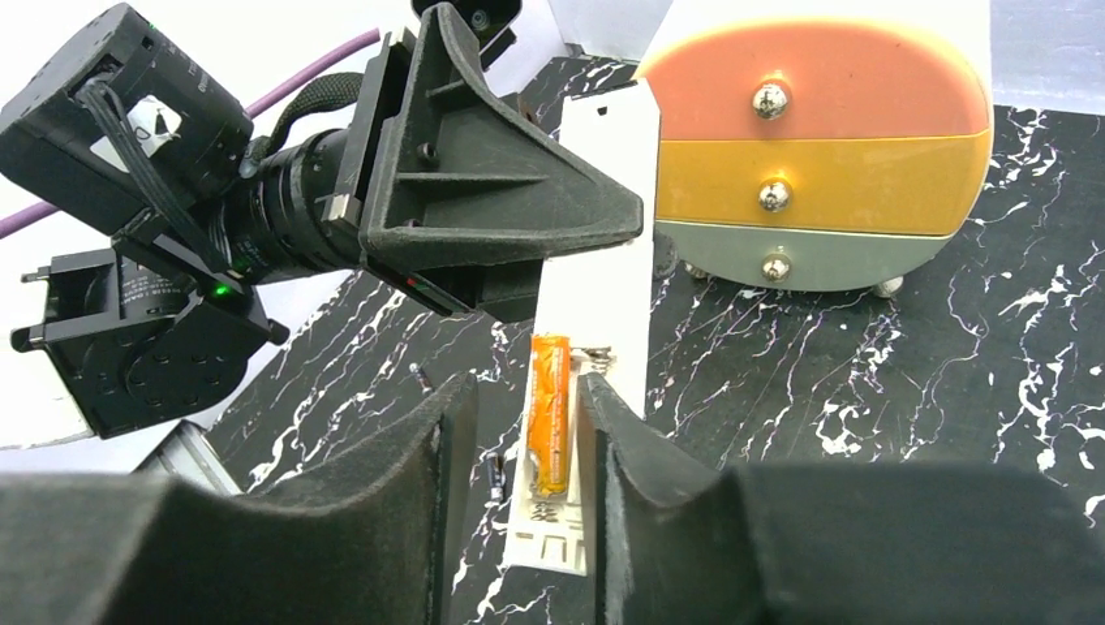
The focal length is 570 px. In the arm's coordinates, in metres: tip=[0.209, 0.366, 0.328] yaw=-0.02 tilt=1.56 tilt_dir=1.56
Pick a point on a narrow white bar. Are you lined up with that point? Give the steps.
Narrow white bar: at (596, 283)
Where the gripper would land if lowered straight down: (532, 395)
Offset right in the image ≈ 0.021 m
Offset up in the image ≈ 0.028 m
Image right, in the arm's axes = (cos(yaw), sin(yaw)) = (cos(-0.02), sin(-0.02)) = (1.000, -0.020)
Image up, in the arm's axes = (-sin(yaw), cos(yaw)) = (0.020, 1.000)
Move = offset right × image right + offset up × image up = 0.021 × (1.000, -0.020) + 0.028 × (0.020, 1.000) = (0.022, 0.028) m
Target = tip + move = (0.209, 0.366) + (0.022, 0.028) = (0.231, 0.394) m
Distance to move = √(0.022² + 0.028²) = 0.036 m
Lined up (within 0.02 m)? 0.036 ≥ 0.02, so no
